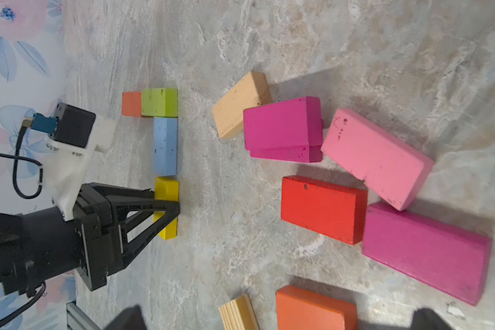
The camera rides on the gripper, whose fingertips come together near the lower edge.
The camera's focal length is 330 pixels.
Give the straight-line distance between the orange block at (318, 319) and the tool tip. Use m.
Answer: The gap is 0.138 metres.
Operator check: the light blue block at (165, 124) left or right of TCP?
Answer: Left, I think.
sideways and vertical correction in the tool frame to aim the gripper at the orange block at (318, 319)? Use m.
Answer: The gripper should go 0.022 metres to the right and 0.109 metres down.
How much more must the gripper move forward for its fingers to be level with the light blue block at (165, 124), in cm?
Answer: Around 26.4 centimetres forward.
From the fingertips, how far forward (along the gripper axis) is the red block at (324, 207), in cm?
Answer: 10.9 centimetres or so.
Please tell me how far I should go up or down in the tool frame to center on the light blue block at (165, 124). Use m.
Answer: The gripper should go 0.058 metres down.
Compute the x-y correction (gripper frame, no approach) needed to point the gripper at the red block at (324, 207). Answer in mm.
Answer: To center the red block at (324, 207) on the tool axis, the gripper moves 25 millimetres to the right and 43 millimetres down.
